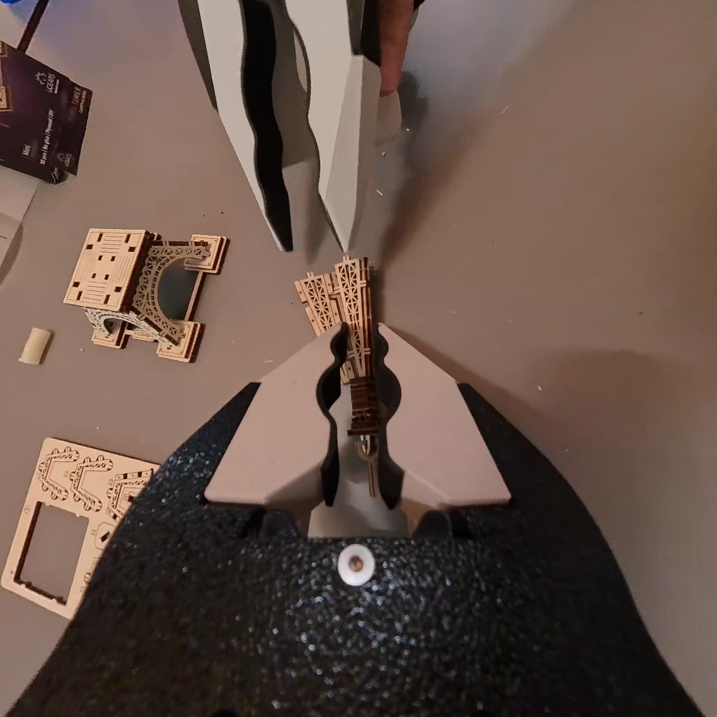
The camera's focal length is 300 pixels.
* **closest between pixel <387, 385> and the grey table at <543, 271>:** Pixel <387, 385>
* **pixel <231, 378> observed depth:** 17.6 cm
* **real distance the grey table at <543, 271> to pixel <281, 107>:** 14.8 cm
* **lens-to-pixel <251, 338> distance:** 17.8 cm
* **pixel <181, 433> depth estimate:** 17.8 cm
